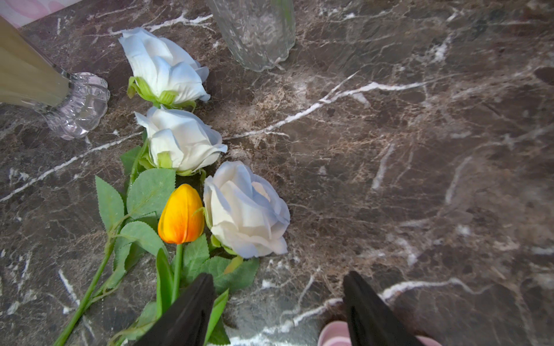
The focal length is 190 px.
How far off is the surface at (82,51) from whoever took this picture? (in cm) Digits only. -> 30.6
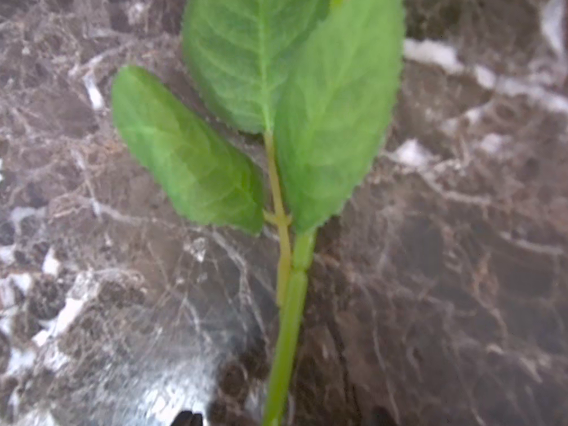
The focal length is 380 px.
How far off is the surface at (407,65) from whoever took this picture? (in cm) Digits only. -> 10.2
